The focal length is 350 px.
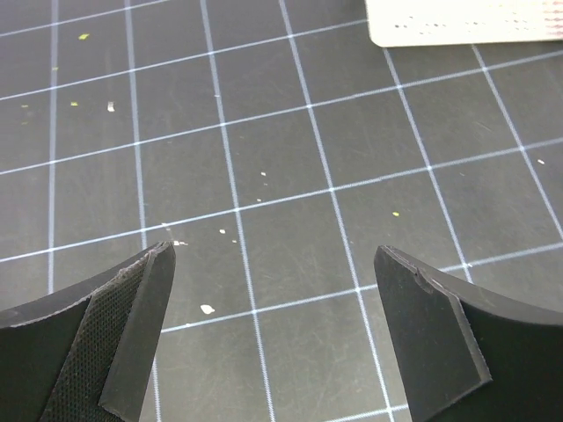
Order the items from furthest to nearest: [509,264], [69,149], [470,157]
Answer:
[69,149] → [470,157] → [509,264]

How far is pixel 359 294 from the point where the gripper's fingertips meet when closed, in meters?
0.212

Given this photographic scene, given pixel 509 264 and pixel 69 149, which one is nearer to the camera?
pixel 509 264

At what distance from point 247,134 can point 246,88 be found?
2.53 inches

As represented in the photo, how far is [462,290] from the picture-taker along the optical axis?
93 millimetres

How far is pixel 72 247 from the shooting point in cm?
37.0

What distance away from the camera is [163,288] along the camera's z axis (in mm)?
135

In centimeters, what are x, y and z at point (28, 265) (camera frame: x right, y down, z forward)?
(-27.3, 5.6, 36.7)

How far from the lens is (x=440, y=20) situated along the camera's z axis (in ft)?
1.386

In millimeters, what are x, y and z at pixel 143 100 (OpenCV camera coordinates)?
(-170, -138, 422)

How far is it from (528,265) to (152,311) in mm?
356

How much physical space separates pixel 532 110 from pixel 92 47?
0.548 m

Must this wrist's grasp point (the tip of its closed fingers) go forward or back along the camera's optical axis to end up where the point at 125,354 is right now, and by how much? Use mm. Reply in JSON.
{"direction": "back", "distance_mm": 48}

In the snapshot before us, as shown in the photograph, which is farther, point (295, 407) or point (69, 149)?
point (69, 149)

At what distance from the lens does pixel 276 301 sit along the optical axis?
1.114 ft

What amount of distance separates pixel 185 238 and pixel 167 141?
0.121 m

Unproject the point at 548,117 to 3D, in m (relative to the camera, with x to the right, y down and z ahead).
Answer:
(0.296, -0.106, 0.380)

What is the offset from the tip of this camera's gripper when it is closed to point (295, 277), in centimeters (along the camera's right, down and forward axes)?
(1.6, 4.6, 19.6)

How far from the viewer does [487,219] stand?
351 millimetres

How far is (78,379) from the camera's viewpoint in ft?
0.257

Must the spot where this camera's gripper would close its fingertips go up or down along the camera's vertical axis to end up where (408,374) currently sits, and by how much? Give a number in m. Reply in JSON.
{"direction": "down", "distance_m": 0.036}

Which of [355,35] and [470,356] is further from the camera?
[355,35]

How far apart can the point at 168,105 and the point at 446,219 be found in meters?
0.343

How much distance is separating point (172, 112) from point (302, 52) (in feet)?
0.579

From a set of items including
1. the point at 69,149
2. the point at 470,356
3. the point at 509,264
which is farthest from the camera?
the point at 69,149

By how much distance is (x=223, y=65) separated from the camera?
431mm

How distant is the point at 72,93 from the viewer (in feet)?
1.420
